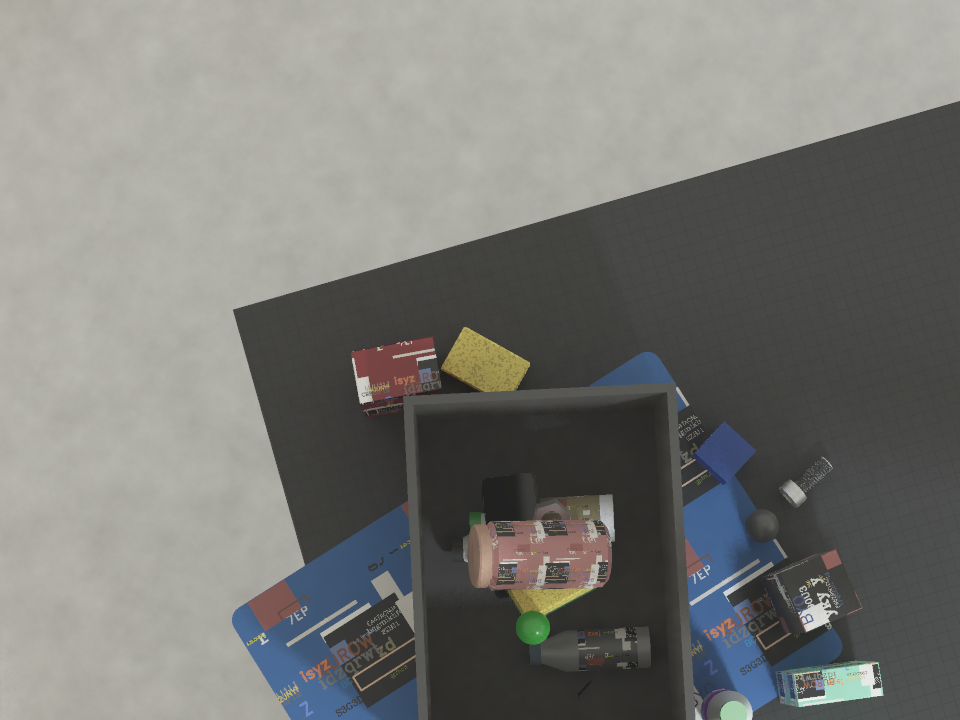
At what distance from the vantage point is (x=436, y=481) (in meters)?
3.06

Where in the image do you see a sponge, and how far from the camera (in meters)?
(484, 364), 3.052 meters

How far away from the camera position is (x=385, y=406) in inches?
117.13

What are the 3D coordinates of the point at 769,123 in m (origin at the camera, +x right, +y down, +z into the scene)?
(0.443, -0.362, 3.971)

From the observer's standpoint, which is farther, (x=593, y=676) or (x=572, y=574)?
(x=593, y=676)

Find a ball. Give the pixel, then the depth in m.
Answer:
(761, 526), 3.017 m

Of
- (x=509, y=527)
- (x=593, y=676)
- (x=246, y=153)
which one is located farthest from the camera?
(x=246, y=153)

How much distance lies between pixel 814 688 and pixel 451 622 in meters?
0.44

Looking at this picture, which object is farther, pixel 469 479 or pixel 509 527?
pixel 469 479

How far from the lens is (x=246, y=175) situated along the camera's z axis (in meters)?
3.96

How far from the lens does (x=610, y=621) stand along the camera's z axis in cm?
304.1

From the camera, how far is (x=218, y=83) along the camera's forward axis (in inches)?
156.57

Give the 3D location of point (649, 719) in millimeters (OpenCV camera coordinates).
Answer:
(198, 419, 3029)

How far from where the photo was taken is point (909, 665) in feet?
9.97

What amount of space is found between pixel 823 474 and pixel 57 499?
1.35m

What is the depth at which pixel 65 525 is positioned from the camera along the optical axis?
12.810 feet

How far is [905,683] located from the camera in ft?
9.97

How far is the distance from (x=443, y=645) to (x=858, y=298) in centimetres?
64.1

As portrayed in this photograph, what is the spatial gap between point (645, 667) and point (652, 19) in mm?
1319
